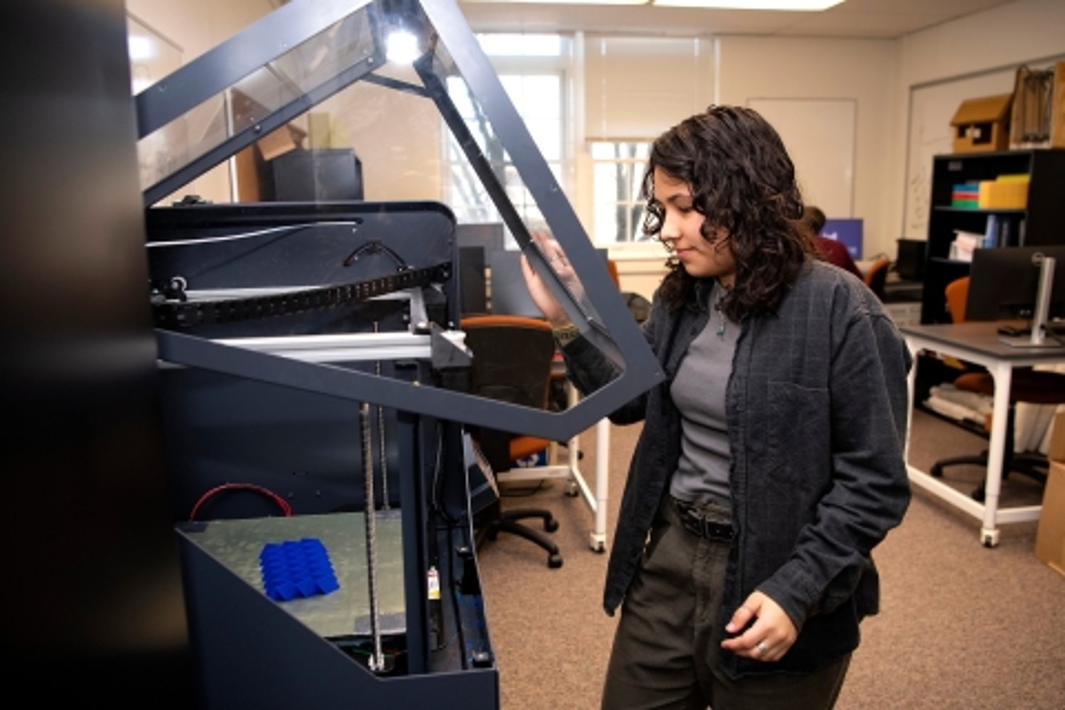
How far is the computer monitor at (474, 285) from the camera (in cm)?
320.4
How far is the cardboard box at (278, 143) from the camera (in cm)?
183.0
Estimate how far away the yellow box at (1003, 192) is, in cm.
431.2
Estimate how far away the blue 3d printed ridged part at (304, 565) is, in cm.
102.1
